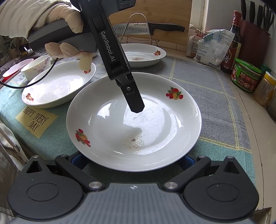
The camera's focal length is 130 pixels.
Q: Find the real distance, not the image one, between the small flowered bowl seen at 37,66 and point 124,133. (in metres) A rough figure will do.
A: 0.30 m
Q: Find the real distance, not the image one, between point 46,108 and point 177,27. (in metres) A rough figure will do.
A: 0.43 m
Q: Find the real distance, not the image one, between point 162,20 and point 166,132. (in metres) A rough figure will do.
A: 0.41 m
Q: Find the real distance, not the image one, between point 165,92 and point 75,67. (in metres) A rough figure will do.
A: 0.23 m
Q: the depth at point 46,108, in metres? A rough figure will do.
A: 0.20 m
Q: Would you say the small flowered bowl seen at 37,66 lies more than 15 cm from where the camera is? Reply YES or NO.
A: YES
